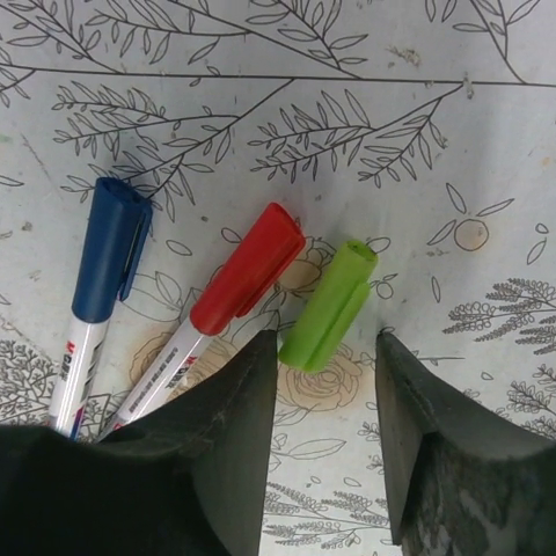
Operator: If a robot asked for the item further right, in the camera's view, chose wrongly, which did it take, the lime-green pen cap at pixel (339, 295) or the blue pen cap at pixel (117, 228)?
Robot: the blue pen cap
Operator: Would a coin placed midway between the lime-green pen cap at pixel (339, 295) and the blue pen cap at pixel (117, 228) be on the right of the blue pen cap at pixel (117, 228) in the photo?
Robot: yes
